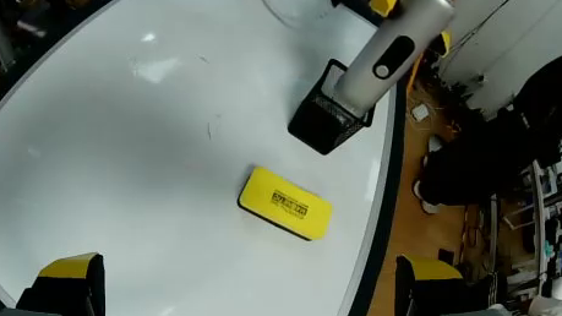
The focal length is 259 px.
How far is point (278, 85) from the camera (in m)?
0.397
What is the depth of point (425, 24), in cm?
16.6
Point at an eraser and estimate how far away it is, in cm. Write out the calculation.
Position in the image: (284, 201)
Endpoints: (276, 226), (296, 185)
Apparent size = √((296 − 276)² + (226 − 185)²) = 46 px
Actual size ≈ 5.4 cm
Distance = focal length × actual size ÷ apparent size = 259 × 5.4 ÷ 46 = 30.4 cm
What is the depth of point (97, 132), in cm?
28.8
